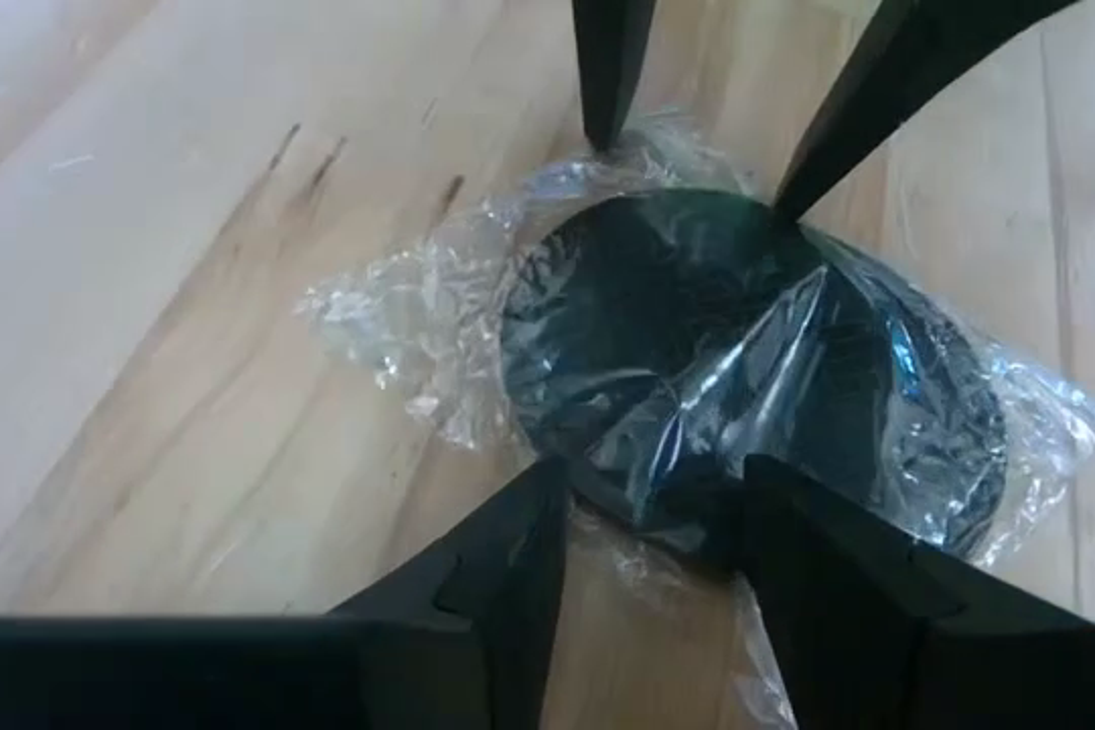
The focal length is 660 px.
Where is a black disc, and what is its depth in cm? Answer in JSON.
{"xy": [706, 347], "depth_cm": 12.3}
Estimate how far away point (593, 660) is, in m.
0.102
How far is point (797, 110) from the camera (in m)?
0.161
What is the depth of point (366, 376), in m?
0.116
